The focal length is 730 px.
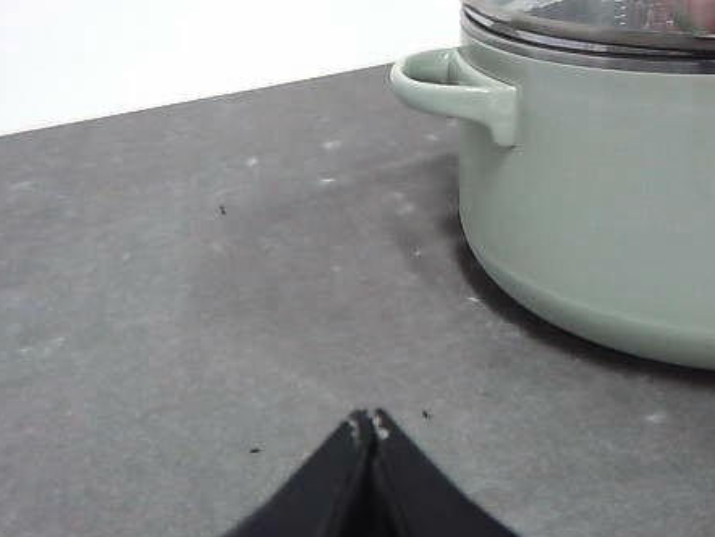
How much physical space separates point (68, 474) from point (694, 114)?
0.273m

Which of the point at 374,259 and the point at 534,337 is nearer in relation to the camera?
the point at 534,337

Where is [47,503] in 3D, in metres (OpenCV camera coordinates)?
(-0.122, 0.093, 0.291)

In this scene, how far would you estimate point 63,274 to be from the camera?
0.458 metres

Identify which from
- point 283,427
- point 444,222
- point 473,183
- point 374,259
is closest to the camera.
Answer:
point 283,427

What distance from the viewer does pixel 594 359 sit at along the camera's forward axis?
32.4 centimetres

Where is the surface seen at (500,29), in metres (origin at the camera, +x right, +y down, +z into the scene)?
(0.055, -0.092, 0.286)

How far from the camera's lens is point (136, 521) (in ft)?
0.913

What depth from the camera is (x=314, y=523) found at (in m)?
0.089

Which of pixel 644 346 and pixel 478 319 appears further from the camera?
pixel 478 319

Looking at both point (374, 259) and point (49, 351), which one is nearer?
point (49, 351)

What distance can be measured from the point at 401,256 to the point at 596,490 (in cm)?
19.4

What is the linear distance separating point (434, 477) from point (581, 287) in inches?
8.27

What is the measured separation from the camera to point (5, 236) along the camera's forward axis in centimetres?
51.4

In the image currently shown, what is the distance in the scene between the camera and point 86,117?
0.731 meters

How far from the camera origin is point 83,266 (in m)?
0.463

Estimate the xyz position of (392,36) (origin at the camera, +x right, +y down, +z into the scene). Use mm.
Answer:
(37, -245, 781)

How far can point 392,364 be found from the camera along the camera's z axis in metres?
0.340

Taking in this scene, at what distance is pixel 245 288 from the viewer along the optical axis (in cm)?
41.6

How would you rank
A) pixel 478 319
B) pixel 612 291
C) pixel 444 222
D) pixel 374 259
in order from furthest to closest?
pixel 444 222
pixel 374 259
pixel 478 319
pixel 612 291

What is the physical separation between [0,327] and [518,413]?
287mm

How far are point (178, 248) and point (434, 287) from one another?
17.3cm

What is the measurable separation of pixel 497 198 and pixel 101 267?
0.858 feet
